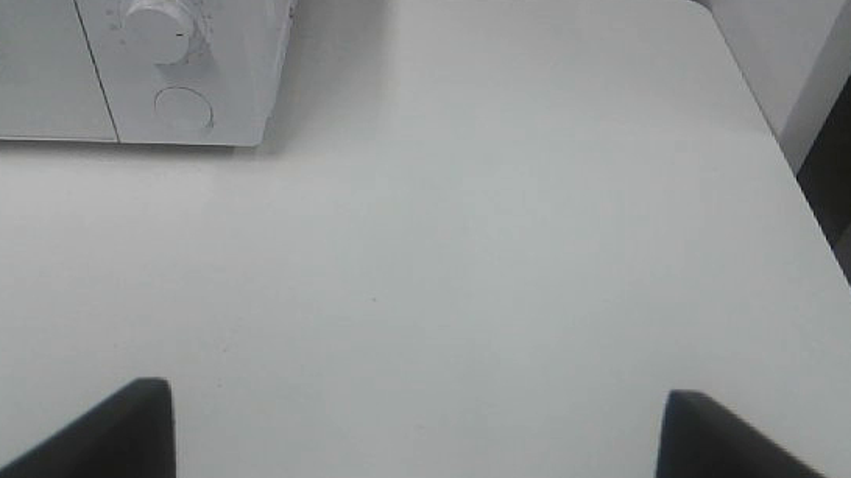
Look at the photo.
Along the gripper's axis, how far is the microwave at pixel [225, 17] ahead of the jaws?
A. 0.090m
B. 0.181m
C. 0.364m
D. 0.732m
C. 0.364m

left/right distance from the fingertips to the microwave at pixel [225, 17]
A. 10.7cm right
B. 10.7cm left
B. 10.7cm left

